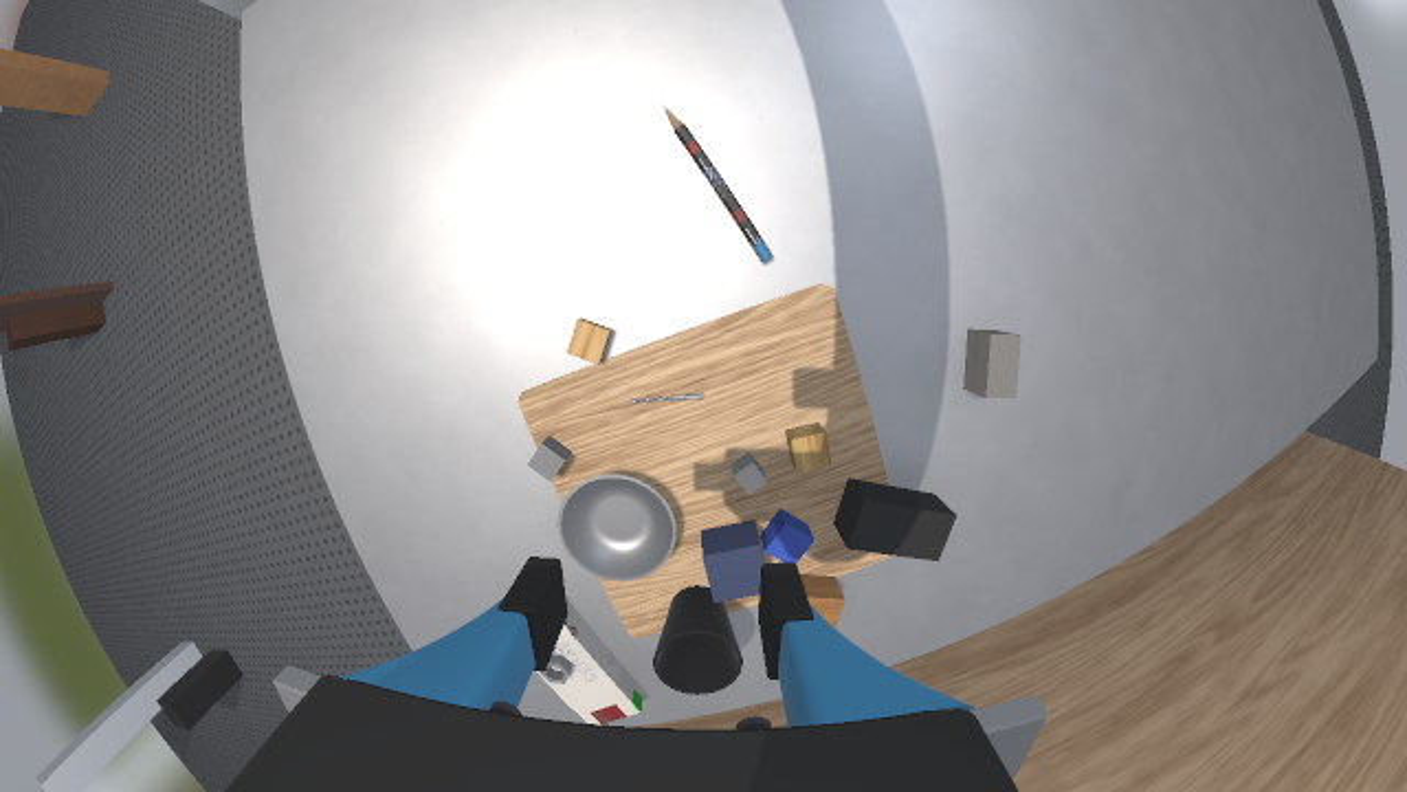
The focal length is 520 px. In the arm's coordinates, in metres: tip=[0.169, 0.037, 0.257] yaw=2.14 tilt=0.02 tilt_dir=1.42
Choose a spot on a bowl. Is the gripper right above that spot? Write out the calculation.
Bowl: at (616, 526)
Where the gripper would land: (685, 379)
Error right in the picture ≈ -0.058 m
Error up in the picture ≈ -0.126 m
Picture right, in the arm's axes = (cos(yaw), sin(yaw)) = (cos(2.14), sin(2.14)) = (-0.539, 0.842)
Picture up, in the arm's axes = (-sin(yaw), cos(yaw)) = (-0.842, -0.539)
Move = error right * picture right + error up * picture up = -0.058 * (-0.539, 0.842) + (-0.126) * (-0.842, -0.539) = (0.137, 0.019) m
New position = tip + move = (0.169, 0.037) + (0.137, 0.019) = (0.306, 0.056) m
Distance to move = sqrt(0.137^2 + 0.019^2) = 0.138 m
Lined up (within 0.02 m)? 0.138 >= 0.02, so no
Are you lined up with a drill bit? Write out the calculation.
Drill bit: at (662, 399)
Where the gripper would land: (685, 379)
Error right in the picture ≈ -0.017 m
Error up in the picture ≈ -0.015 m
Picture right, in the arm's axes = (cos(yaw), sin(yaw)) = (cos(2.14), sin(2.14)) = (-0.539, 0.842)
Picture up, in the arm's axes = (-sin(yaw), cos(yaw)) = (-0.842, -0.539)
Move = error right * picture right + error up * picture up = -0.017 * (-0.539, 0.842) + (-0.015) * (-0.842, -0.539) = (0.022, -0.006) m
New position = tip + move = (0.169, 0.037) + (0.022, -0.006) = (0.191, 0.031) m
Distance to move = sqrt(0.022^2 + (-0.006)^2) = 0.023 m
Lined up (within 0.02 m)? 0.023 >= 0.02, so no
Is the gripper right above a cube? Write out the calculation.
Cube: at (785, 537)
Where the gripper would land: (685, 379)
Error right in the picture ≈ 0.081 m
Error up in the picture ≈ -0.123 m
Picture right, in the arm's axes = (cos(yaw), sin(yaw)) = (cos(2.14), sin(2.14)) = (-0.539, 0.842)
Picture up, in the arm's axes = (-sin(yaw), cos(yaw)) = (-0.842, -0.539)
Move = error right * picture right + error up * picture up = 0.081 * (-0.539, 0.842) + (-0.123) * (-0.842, -0.539) = (0.060, 0.134) m
New position = tip + move = (0.169, 0.037) + (0.060, 0.134) = (0.229, 0.171) m
Distance to move = sqrt(0.060^2 + 0.134^2) = 0.147 m
Lined up (within 0.02 m)? 0.147 >= 0.02, so no
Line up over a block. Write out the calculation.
Block: at (590, 342)
Where the gripper would land: (685, 379)
Error right in the picture ≈ -0.071 m
Error up in the picture ≈ 0.031 m
Picture right, in the arm's axes = (cos(yaw), sin(yaw)) = (cos(2.14), sin(2.14)) = (-0.539, 0.842)
Picture up, in the arm's axes = (-sin(yaw), cos(yaw)) = (-0.842, -0.539)
Move = error right * picture right + error up * picture up = -0.071 * (-0.539, 0.842) + 0.031 * (-0.842, -0.539) = (0.012, -0.076) m
New position = tip + move = (0.169, 0.037) + (0.012, -0.076) = (0.181, -0.039) m
Distance to move = sqrt(0.012^2 + (-0.076)^2) = 0.077 m
Lined up before the move (within 0.02 m)? 0.077 >= 0.02, so no
